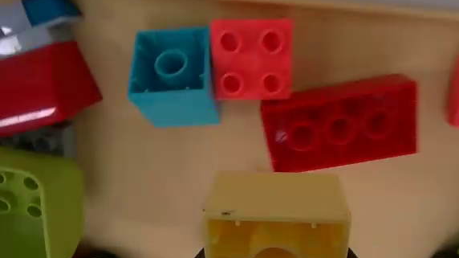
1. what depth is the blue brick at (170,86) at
13.2 centimetres or so.
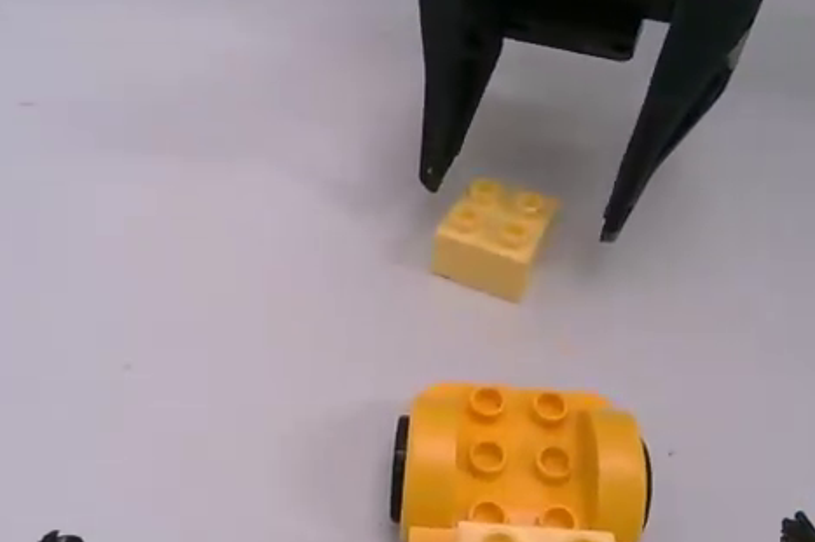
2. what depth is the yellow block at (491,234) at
22.4 centimetres or so.
